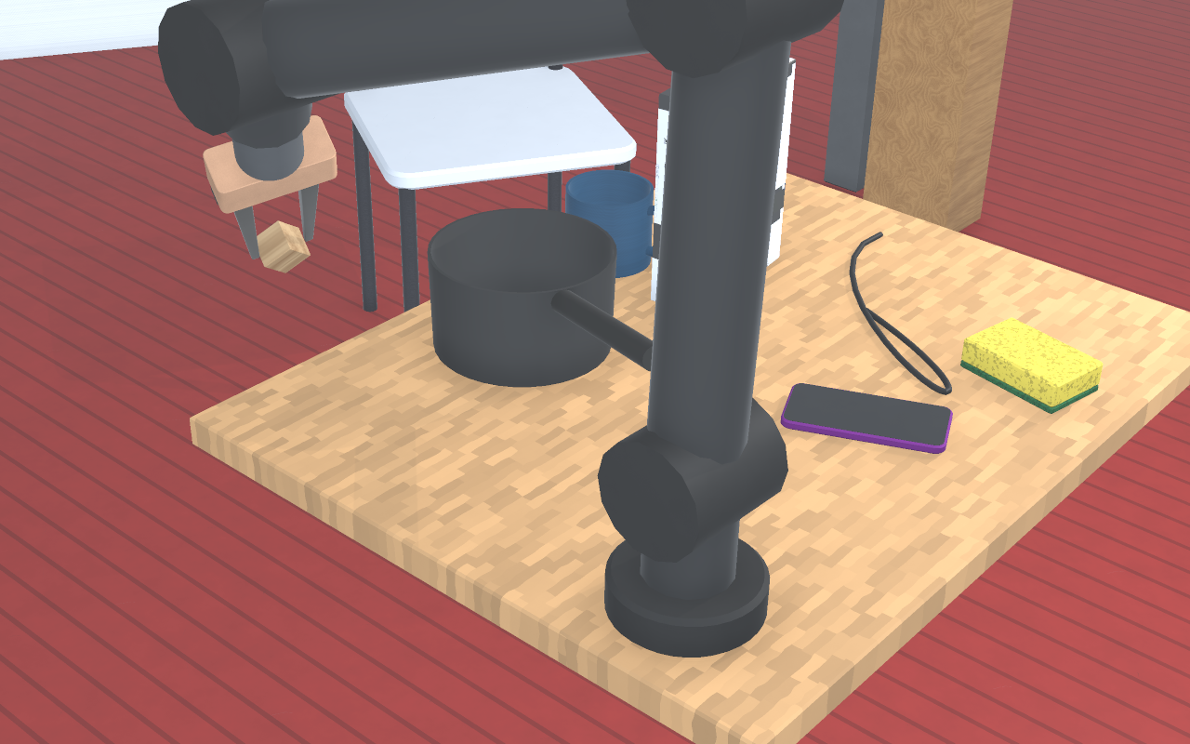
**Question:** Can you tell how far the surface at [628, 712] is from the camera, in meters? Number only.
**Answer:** 2.34

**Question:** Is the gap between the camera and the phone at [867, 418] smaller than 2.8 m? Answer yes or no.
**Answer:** yes

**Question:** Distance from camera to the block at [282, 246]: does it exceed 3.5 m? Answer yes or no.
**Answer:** no

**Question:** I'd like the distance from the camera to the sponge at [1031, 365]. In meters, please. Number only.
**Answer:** 1.48

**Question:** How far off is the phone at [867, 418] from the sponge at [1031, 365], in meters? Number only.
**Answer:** 0.16

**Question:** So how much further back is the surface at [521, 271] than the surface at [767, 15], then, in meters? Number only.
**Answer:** 0.67

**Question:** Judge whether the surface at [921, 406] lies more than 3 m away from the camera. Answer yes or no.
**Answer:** no

